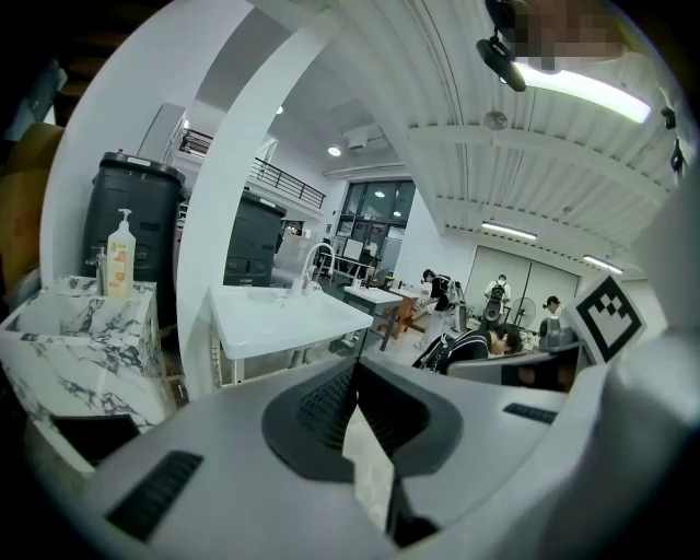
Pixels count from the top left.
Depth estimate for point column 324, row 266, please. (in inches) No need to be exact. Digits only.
163
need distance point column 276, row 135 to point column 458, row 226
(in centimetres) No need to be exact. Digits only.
711
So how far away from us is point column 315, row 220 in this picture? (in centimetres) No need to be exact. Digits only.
744
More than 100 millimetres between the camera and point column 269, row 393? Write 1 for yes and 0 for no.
0
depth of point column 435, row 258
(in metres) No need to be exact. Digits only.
5.07
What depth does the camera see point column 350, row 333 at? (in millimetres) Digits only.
764
